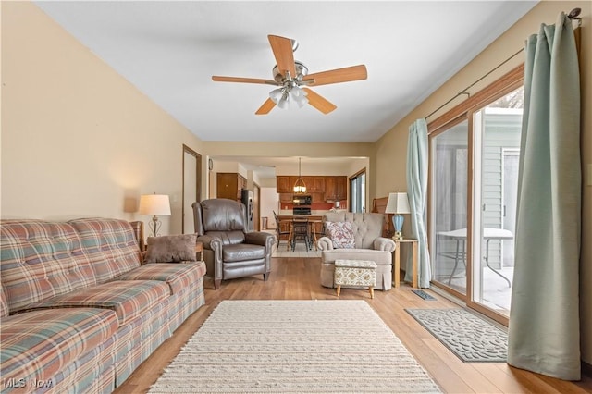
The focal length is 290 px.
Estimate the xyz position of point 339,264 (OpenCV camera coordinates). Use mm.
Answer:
(527, 804, 3426)

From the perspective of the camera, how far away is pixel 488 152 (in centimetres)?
298

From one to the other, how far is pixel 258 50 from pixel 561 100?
7.47ft

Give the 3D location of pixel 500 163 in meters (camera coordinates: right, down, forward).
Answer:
(2.12, -0.35, 2.96)

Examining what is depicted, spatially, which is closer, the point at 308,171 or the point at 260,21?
the point at 260,21

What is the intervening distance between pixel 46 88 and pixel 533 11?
12.2 feet

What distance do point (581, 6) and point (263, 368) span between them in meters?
3.02

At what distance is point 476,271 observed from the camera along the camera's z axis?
9.78 ft

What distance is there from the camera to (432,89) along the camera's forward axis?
351 centimetres

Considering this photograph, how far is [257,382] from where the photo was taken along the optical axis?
5.48ft

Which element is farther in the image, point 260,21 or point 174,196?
point 174,196

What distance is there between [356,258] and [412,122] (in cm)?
224

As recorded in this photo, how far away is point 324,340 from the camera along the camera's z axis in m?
2.21

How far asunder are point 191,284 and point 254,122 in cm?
300

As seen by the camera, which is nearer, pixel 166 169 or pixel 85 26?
pixel 85 26

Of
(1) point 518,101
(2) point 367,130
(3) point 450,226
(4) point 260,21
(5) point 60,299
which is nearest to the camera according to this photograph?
(5) point 60,299

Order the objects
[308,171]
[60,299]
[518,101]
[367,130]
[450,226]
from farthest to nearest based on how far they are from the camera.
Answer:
1. [308,171]
2. [367,130]
3. [450,226]
4. [518,101]
5. [60,299]

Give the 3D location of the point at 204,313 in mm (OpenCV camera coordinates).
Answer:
(-898, 1153, 2816)

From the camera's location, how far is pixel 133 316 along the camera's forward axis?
1.70 meters

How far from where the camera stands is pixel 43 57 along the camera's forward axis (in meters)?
2.18

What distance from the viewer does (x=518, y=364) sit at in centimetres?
186

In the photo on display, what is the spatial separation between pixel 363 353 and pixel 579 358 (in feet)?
4.07

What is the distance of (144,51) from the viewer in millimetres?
2643
